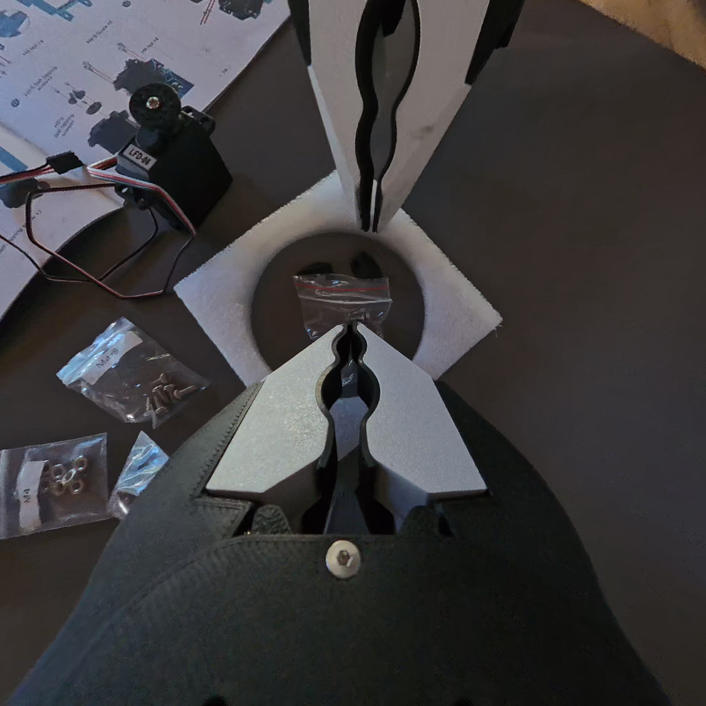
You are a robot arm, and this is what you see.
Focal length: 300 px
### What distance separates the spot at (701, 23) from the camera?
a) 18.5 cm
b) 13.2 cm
a

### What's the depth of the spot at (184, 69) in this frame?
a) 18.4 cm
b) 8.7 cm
a

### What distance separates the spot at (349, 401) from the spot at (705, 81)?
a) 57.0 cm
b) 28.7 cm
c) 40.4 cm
b

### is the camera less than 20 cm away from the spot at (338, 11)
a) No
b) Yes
b

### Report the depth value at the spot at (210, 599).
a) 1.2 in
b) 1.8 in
b

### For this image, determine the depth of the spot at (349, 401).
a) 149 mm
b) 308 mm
a

